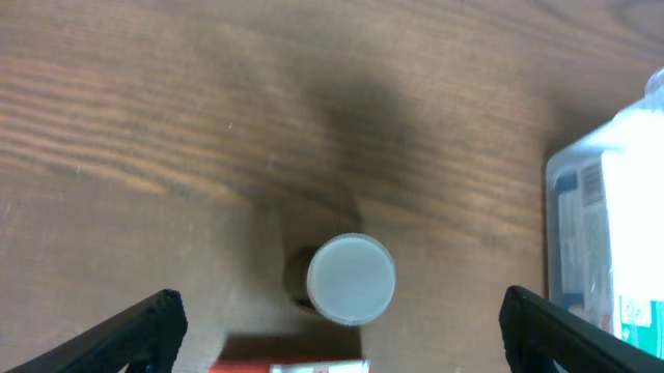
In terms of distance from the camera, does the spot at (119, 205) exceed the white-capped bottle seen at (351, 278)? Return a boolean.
True
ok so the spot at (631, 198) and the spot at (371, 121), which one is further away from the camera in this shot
spot at (371, 121)
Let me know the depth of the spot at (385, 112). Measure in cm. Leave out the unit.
26.5
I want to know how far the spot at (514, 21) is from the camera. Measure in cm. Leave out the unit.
30.8
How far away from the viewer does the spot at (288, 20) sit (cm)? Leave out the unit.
28.1
